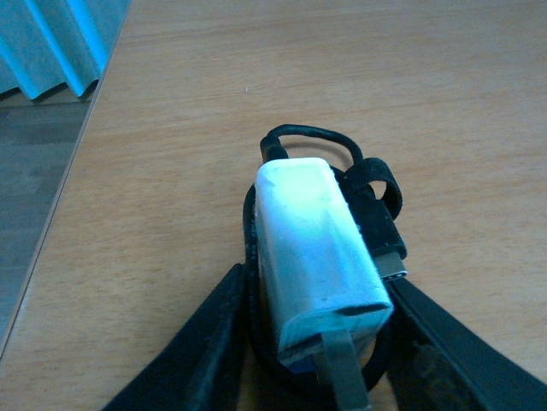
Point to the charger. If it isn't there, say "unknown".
x=316, y=248
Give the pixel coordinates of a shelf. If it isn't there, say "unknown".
unknown
